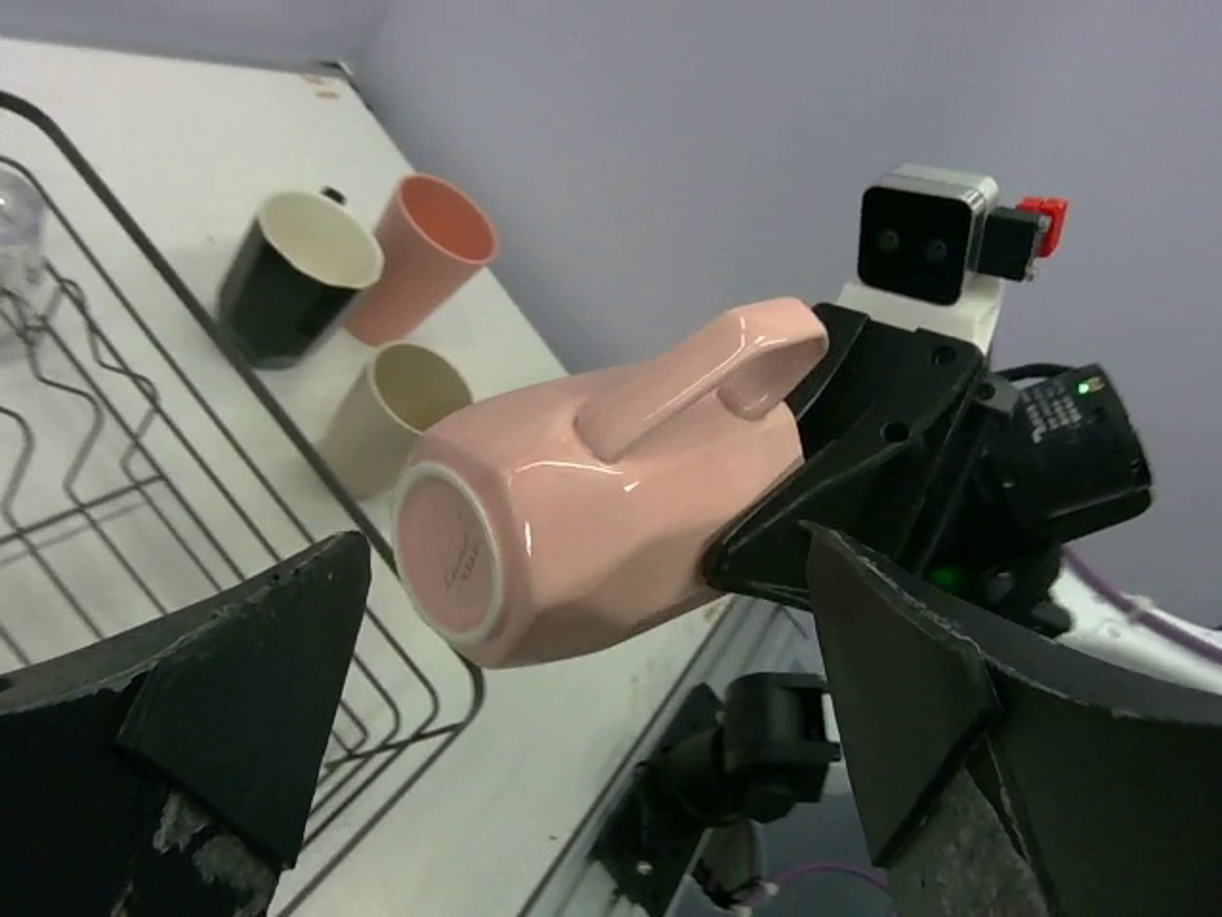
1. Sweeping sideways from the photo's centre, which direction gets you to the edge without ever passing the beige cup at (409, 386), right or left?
Right.
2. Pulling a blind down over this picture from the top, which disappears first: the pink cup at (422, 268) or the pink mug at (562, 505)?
The pink cup.
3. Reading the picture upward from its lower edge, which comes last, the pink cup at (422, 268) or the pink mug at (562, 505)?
The pink cup.
